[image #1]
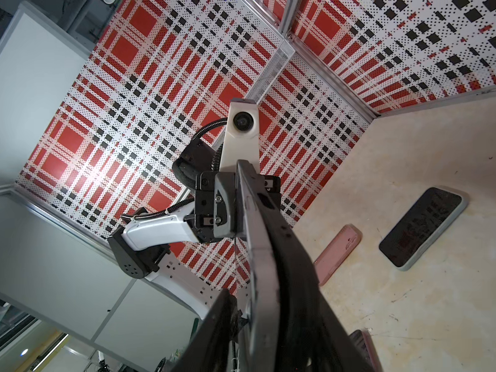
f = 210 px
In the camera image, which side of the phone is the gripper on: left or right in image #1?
left
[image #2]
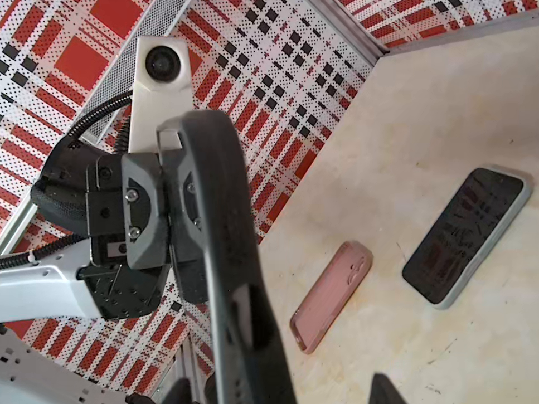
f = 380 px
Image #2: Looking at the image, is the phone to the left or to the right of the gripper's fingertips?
right
